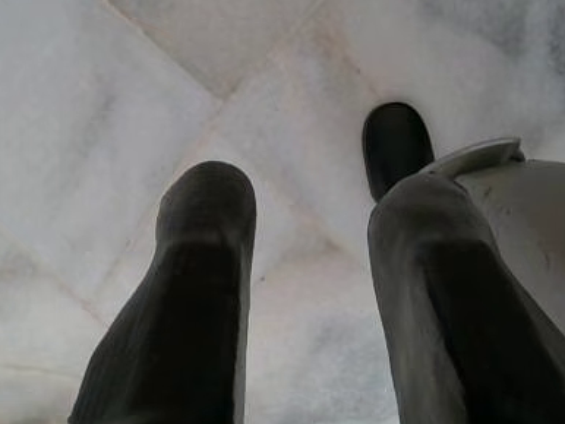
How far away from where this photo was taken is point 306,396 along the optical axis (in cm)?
68.0

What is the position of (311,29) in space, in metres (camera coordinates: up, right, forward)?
(0.188, 0.029, 0.606)

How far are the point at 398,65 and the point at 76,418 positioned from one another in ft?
1.912

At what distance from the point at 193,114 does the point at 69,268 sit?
0.742 ft

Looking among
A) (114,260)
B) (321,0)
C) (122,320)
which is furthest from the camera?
(114,260)

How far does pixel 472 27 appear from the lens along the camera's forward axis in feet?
1.955

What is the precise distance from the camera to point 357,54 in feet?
1.996

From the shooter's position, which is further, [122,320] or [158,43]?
[158,43]

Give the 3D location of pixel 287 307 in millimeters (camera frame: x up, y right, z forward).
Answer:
(-104, 5, 662)

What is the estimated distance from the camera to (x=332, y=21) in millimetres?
603

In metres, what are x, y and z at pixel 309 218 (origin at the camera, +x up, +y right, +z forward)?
(-0.006, 0.028, 0.643)

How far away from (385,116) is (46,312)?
1.441 feet

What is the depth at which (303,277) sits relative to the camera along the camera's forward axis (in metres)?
0.655

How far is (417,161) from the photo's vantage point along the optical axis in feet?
1.945

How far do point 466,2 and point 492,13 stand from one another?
0.094ft

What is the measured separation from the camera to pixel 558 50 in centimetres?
59.5

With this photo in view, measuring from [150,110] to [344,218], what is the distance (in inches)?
9.35

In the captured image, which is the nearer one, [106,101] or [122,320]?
[122,320]

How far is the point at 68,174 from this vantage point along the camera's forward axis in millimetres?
654

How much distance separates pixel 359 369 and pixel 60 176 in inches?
15.40

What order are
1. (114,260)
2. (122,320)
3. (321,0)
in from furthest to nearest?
(114,260), (321,0), (122,320)

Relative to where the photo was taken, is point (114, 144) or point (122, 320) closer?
point (122, 320)

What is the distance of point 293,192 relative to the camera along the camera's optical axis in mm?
639
